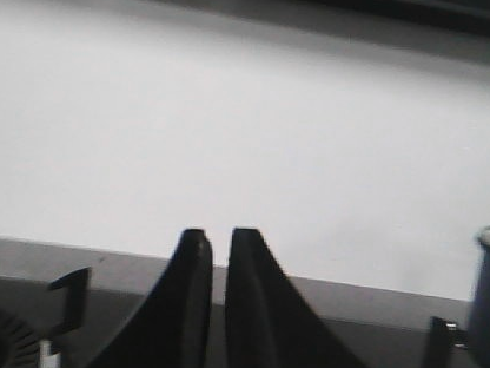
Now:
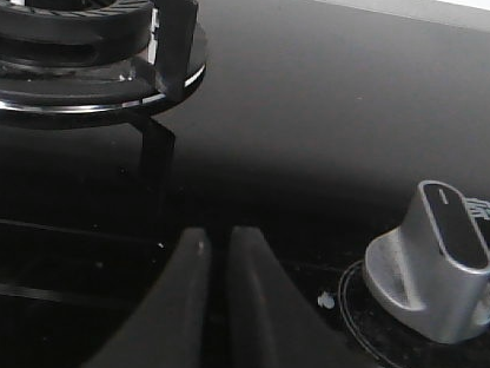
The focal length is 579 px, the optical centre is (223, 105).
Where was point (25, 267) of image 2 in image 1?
out of view
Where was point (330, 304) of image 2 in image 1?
out of view
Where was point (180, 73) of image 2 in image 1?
out of view
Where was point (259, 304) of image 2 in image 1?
on the gripper
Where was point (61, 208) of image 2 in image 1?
out of view
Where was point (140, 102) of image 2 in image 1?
out of view
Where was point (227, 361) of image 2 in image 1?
on the gripper
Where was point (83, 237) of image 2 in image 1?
out of view
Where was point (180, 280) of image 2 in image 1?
on the gripper
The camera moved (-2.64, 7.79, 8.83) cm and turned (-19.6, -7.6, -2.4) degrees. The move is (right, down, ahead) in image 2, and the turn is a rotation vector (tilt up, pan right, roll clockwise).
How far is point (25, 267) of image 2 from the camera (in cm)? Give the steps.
Same point in image 1: out of view, so can't triangulate
Depth ≈ 18.8 cm
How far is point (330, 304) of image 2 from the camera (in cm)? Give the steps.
Same point in image 1: out of view, so can't triangulate
Depth ≈ 19.5 cm
